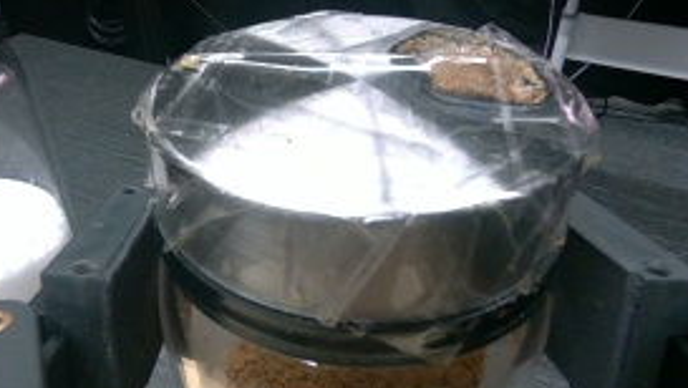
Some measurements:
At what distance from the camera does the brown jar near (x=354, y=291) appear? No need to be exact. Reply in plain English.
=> The brown jar near (x=354, y=291) sits 6 cm from the camera.
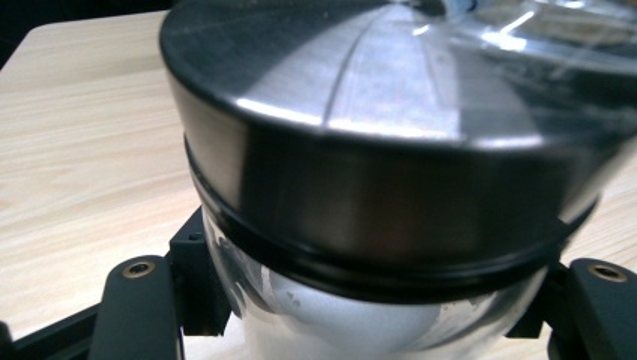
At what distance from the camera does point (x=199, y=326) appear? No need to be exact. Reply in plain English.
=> Point (x=199, y=326) sits 8 cm from the camera.
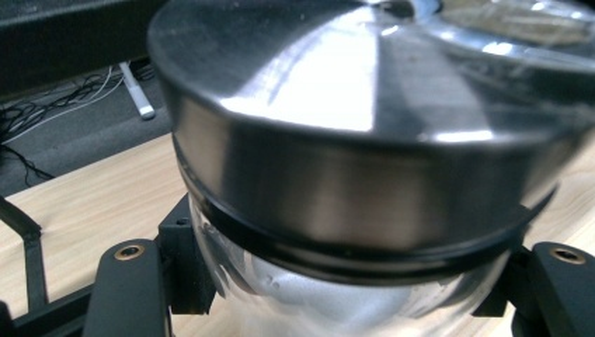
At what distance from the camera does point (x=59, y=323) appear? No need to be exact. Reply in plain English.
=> Point (x=59, y=323) sits 6 cm from the camera.
